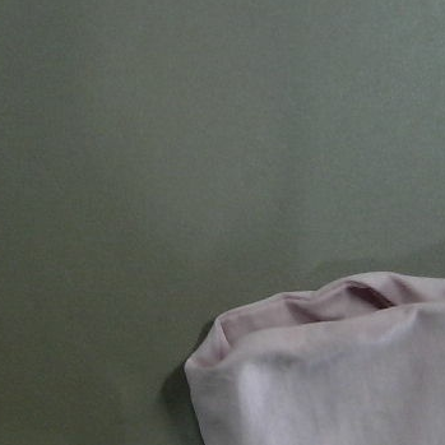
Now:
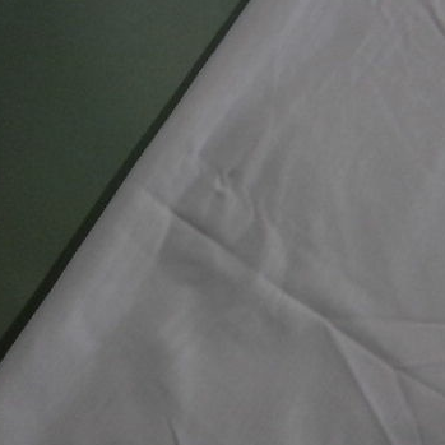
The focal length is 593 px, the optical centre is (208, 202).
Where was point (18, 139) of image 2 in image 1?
out of view
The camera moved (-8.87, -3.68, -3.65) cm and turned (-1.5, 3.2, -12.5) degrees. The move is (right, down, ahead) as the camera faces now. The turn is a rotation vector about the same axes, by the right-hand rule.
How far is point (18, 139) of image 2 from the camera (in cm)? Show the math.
Same point in image 1: out of view, so can't triangulate
Depth by eye ≈ 20.2 cm
